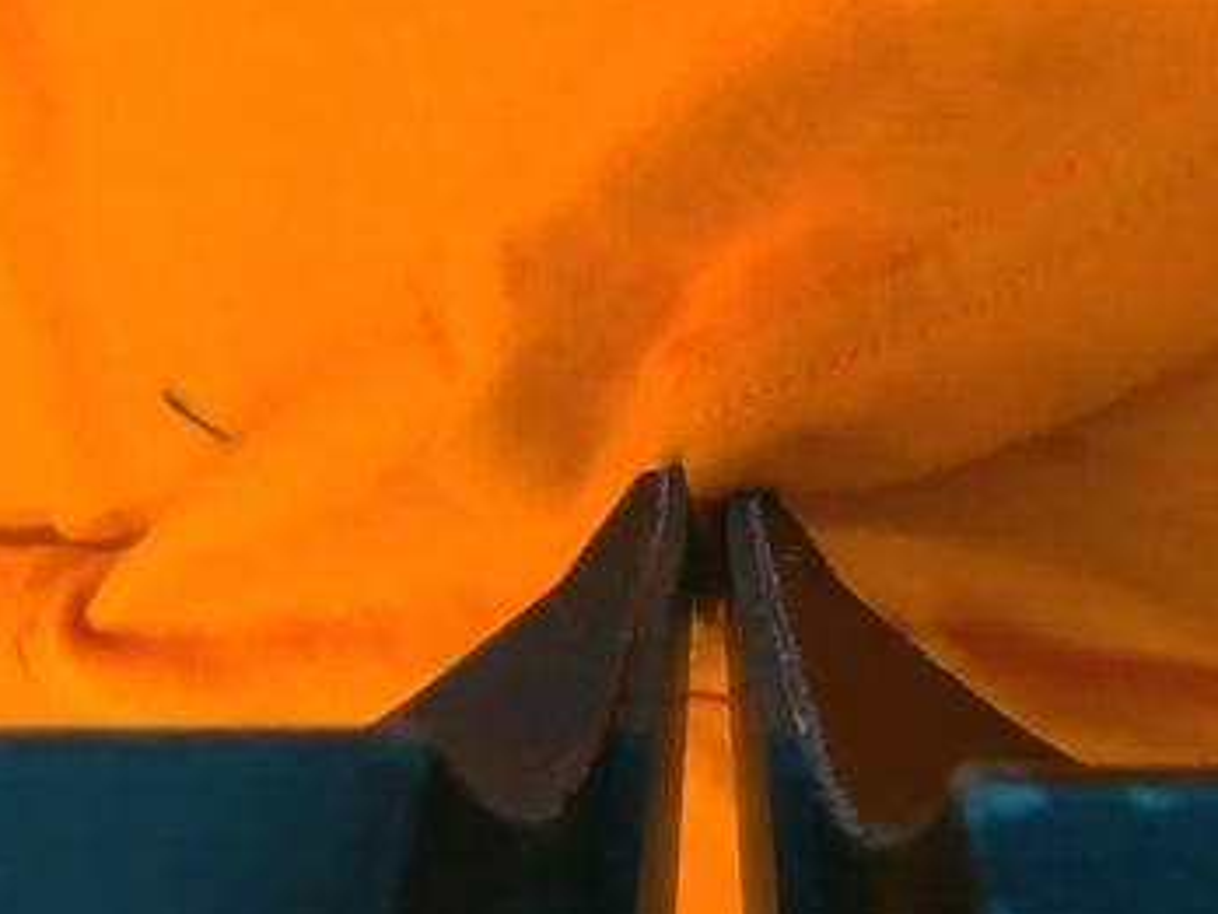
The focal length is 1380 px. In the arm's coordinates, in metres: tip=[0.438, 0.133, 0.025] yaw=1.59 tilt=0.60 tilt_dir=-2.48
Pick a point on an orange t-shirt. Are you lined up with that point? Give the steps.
Orange t-shirt: at (306, 29)
Spot straight below the gripper: (704, 506)
Gap right in the picture ≈ -0.051 m
Gap up in the picture ≈ 0.046 m
Picture right, in the arm's axes = (cos(yaw), sin(yaw)) = (cos(1.59), sin(1.59)) = (-0.019, 1.000)
Picture up, in the arm's axes = (-sin(yaw), cos(yaw)) = (-1.000, -0.019)
Move = gap right · picture right + gap up · picture up = -0.051 · (-0.019, 1.000) + 0.046 · (-1.000, -0.019) = (-0.045, -0.052) m
New position = tip + move = (0.438, 0.133) + (-0.045, -0.052) = (0.393, 0.081) m
Distance to move = √((-0.045)² + (-0.052)²) = 0.069 m
Lined up (within 0.02 m)? 0.069 ≥ 0.02, so no
